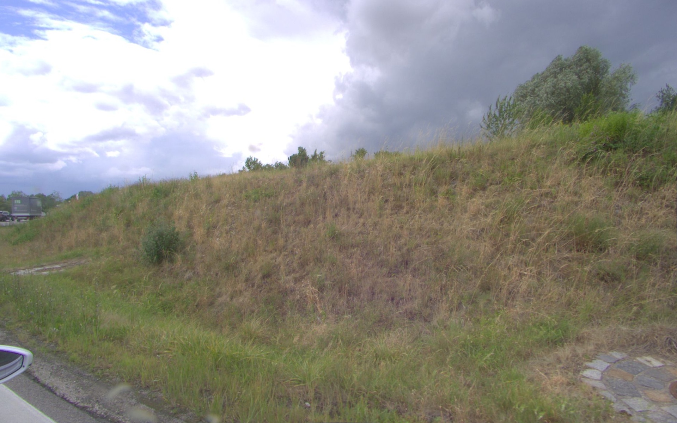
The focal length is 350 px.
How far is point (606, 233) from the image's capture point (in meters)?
5.37

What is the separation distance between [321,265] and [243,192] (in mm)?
5902

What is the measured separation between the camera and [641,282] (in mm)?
4679

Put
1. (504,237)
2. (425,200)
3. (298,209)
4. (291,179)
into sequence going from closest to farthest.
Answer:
(504,237) < (425,200) < (298,209) < (291,179)

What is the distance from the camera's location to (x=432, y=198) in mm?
7791

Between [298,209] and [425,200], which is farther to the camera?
[298,209]

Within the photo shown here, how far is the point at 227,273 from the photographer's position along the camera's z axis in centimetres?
821

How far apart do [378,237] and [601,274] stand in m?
3.83

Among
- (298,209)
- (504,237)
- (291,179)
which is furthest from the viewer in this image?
(291,179)

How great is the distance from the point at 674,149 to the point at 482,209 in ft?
11.8

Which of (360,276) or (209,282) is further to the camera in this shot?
(209,282)

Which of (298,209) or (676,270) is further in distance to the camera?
(298,209)

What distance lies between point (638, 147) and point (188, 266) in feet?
34.7

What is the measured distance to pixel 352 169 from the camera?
10840 mm

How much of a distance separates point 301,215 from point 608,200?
6.53 metres

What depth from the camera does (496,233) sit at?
6367 millimetres

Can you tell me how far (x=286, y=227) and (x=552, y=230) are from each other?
5.92m

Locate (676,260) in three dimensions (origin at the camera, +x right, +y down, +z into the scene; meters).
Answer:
(4.77, 0.58, 4.89)

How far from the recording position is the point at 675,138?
680cm

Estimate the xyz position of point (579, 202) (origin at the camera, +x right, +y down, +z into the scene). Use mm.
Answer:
(4448, -267, 6403)

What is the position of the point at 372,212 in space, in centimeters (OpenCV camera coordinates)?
(79, -12, 813)

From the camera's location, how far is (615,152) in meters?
7.14

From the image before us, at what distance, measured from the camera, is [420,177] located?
28.5ft
